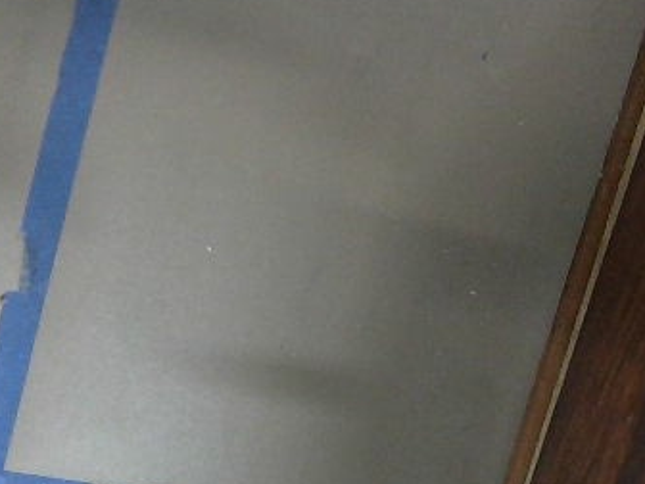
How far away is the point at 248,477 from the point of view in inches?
10.45

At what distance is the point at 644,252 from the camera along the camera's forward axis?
0.829ft

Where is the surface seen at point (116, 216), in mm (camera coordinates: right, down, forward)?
(-55, -7, 240)

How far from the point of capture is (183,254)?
247mm

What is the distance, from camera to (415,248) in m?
0.27

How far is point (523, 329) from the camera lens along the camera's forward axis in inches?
11.19

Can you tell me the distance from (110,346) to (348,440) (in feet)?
0.26

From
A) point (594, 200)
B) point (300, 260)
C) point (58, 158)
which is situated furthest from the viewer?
point (594, 200)

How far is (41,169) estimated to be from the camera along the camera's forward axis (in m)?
0.23

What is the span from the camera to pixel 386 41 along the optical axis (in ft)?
0.83

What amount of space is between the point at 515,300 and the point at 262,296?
0.273ft

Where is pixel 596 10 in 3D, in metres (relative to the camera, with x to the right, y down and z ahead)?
(0.084, -0.071, 0.271)

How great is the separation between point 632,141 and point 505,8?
0.06m

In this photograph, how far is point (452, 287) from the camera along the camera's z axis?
0.899 ft

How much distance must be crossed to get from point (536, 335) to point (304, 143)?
0.331 ft

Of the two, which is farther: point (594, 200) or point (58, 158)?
point (594, 200)

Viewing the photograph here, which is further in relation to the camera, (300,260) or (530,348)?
(530,348)

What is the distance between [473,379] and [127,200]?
12.2cm

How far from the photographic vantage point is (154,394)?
0.828ft

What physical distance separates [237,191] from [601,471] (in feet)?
0.43

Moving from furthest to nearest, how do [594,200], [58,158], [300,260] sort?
[594,200] → [300,260] → [58,158]

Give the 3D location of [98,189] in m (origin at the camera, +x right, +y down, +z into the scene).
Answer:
(-0.059, -0.014, 0.238)
